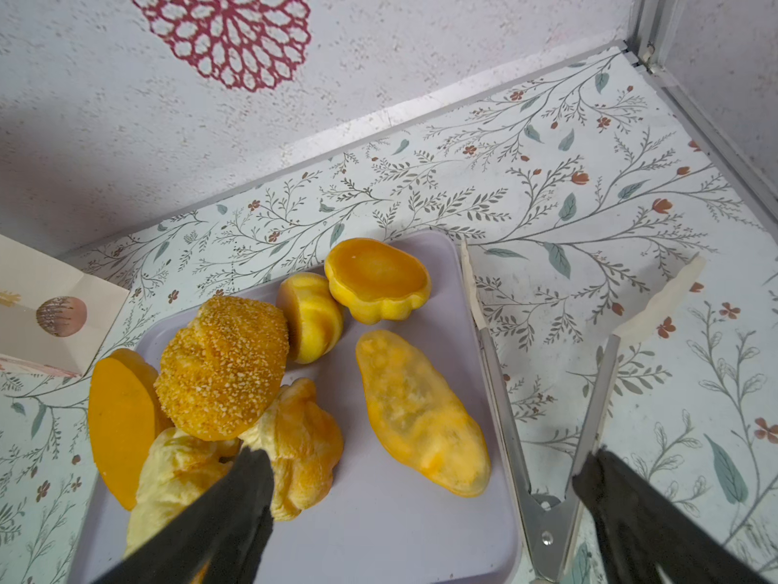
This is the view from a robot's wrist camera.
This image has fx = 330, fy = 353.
### What's the minimum gripper opening that fits around the sugar-crusted round bun?
approximately 0.084 m

